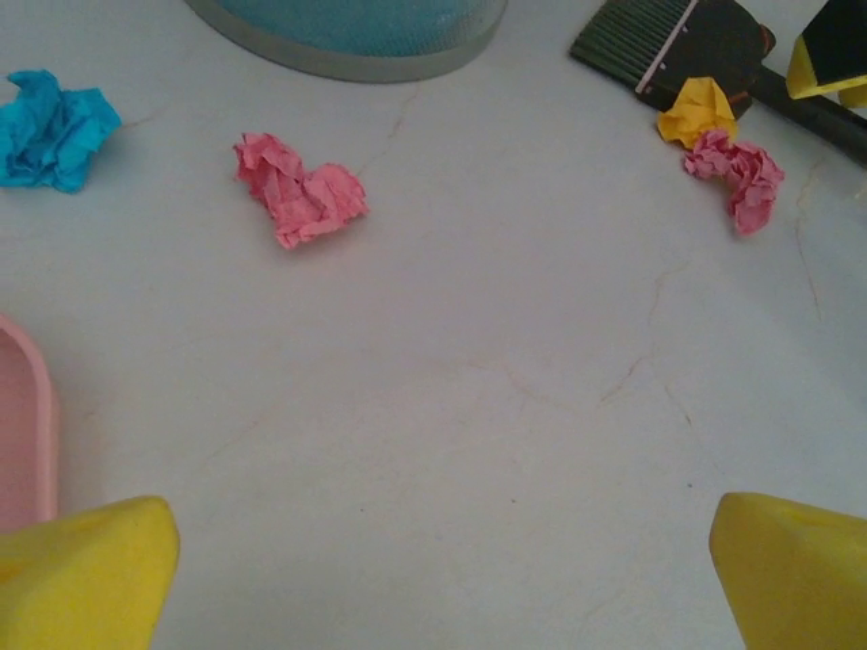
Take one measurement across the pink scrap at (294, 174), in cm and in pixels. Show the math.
Actual size: about 5.2 cm
Edge pixels: (269, 134), (332, 232)
Apparent size = sqrt((332 - 269)^2 + (232 - 134)^2) = 117 px
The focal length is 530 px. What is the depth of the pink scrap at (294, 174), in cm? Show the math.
Distance = focal length * actual size / apparent size = 530 * 5.2 / 117 = 23.6 cm
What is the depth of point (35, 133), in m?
0.212
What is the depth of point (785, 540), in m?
0.077
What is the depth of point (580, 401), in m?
0.240
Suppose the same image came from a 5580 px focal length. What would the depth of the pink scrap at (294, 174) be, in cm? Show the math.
Distance = focal length * actual size / apparent size = 5580 * 5.2 / 117 = 248.0 cm
